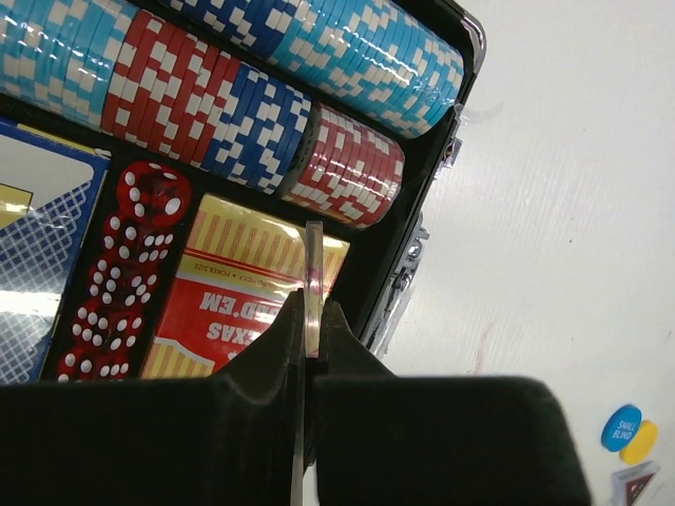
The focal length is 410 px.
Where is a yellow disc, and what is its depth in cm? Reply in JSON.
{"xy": [640, 444], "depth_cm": 42.3}
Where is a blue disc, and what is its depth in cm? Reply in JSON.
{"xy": [621, 426], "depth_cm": 39.0}
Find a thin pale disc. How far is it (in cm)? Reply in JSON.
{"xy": [314, 253], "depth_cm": 14.9}
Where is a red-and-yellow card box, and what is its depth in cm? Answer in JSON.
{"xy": [234, 300], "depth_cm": 16.7}
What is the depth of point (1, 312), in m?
0.135
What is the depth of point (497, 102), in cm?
22.6
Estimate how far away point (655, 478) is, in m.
0.469
